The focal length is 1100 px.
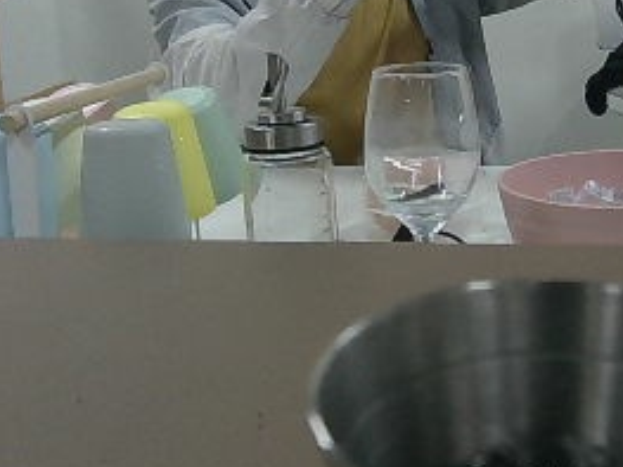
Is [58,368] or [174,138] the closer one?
[58,368]

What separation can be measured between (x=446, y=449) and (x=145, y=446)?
0.662ft

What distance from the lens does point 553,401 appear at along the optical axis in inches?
9.27

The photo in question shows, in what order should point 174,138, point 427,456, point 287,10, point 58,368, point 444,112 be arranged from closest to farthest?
point 427,456 → point 58,368 → point 444,112 → point 174,138 → point 287,10

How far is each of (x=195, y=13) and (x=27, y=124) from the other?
68.5 cm

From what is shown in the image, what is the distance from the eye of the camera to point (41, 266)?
64.5 cm

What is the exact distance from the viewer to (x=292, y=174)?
70.5 centimetres

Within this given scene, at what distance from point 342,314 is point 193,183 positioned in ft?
1.051

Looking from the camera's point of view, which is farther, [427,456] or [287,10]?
[287,10]

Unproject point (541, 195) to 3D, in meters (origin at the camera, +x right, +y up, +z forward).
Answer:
(0.179, 0.029, 0.849)

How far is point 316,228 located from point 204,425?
0.991 feet

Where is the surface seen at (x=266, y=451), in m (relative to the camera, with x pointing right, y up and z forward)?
(-0.015, -0.076, 0.401)

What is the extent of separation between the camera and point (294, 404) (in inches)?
17.29

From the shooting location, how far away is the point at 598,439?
0.232 m

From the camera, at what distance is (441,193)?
71.1 cm

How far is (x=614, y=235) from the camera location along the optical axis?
71.1 cm

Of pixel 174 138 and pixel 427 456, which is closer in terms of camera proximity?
pixel 427 456

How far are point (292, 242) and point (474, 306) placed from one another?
41.8 centimetres

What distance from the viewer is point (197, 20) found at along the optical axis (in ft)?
4.571

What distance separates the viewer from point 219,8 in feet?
4.604

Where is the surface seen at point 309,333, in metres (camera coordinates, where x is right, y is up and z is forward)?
(-0.001, -0.045, 0.512)

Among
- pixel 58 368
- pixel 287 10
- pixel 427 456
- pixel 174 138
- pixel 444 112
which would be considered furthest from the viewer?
pixel 287 10

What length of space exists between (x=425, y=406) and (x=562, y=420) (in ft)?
0.097
